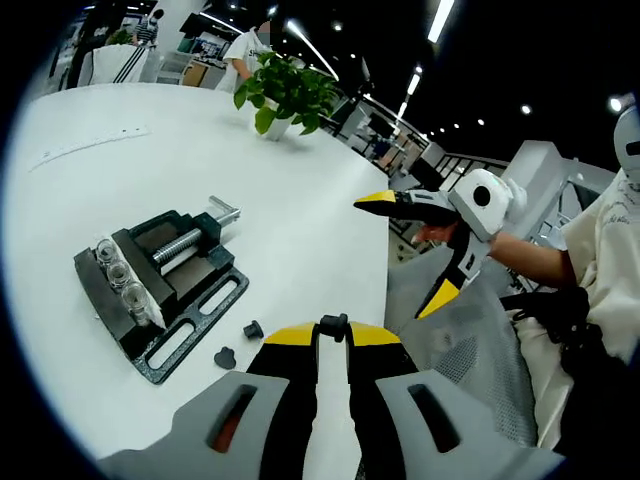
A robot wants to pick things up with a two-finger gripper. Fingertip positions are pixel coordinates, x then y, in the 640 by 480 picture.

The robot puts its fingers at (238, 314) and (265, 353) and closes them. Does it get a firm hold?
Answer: Yes

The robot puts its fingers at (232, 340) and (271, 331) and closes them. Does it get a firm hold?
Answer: Yes

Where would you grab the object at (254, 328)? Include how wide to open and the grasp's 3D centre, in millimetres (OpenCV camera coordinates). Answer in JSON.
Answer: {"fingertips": [[250, 346], [251, 317]], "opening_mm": 30, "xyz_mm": [-71, 92, 170]}

